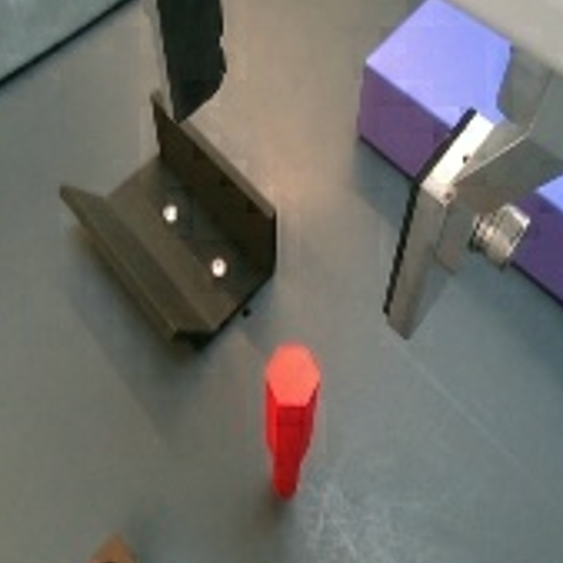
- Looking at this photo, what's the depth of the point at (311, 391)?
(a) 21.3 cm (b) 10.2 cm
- a
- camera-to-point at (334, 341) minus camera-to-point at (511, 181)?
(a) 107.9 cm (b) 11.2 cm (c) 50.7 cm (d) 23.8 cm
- d
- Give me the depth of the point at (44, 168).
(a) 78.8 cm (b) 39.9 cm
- b
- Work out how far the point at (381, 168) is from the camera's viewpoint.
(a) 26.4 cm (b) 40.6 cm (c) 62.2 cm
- b
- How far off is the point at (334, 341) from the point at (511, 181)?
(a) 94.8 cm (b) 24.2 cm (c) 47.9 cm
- b
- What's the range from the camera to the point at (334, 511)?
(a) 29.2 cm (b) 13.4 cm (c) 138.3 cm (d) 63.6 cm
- a
